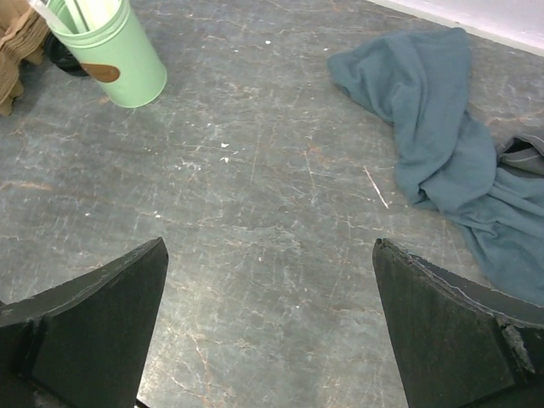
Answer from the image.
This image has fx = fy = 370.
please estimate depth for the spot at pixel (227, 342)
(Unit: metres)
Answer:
~0.462 metres
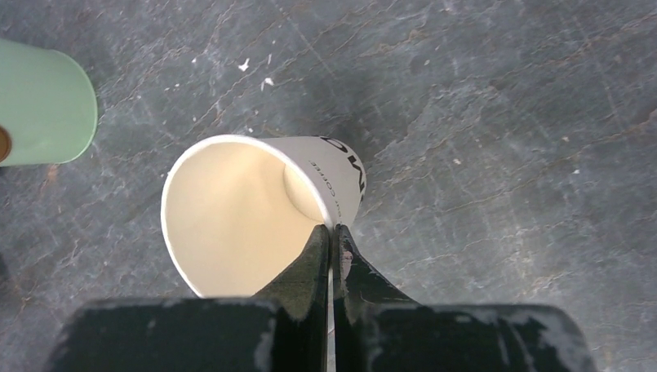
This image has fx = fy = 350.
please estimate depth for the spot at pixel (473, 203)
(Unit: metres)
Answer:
~0.258 metres
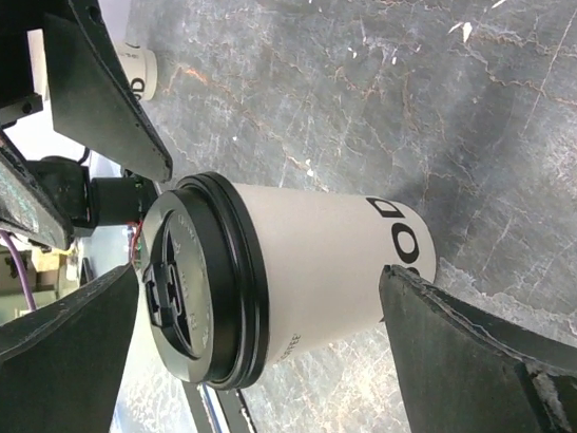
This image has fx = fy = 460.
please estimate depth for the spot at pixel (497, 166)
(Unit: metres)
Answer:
~0.199 metres
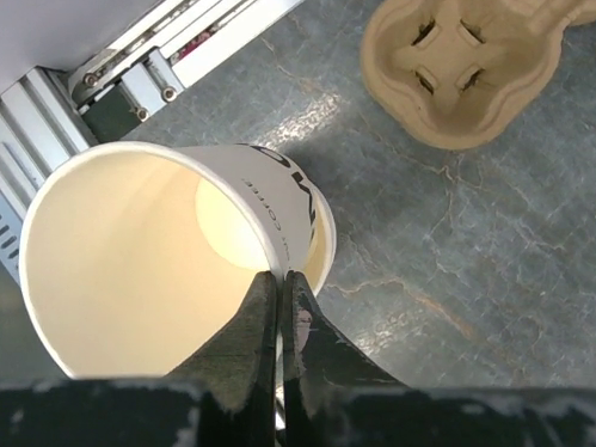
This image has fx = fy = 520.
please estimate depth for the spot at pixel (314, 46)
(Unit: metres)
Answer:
~0.392 metres
